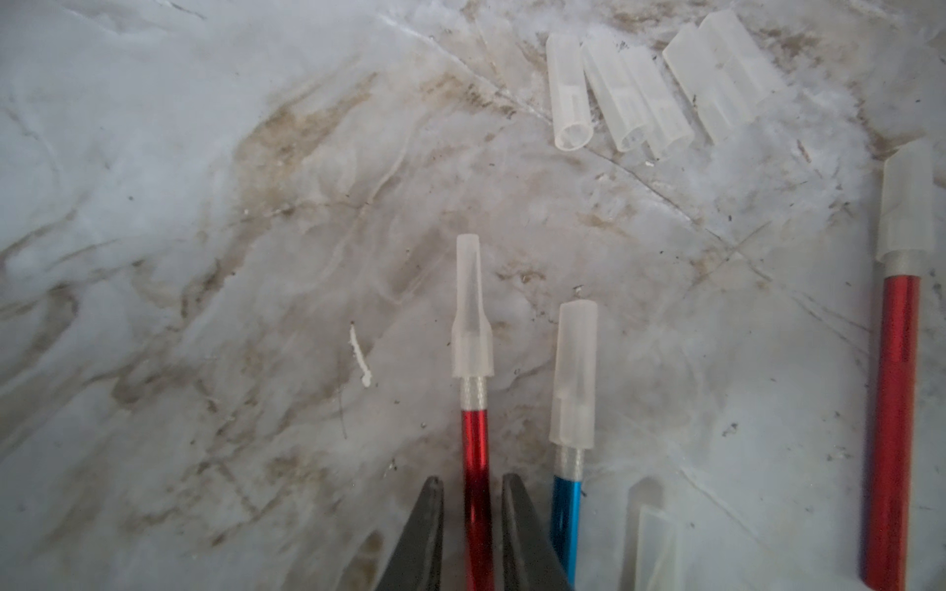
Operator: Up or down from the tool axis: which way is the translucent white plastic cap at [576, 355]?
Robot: up
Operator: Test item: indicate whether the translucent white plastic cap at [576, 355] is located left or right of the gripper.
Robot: right
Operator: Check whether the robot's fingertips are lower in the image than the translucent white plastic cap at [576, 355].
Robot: yes
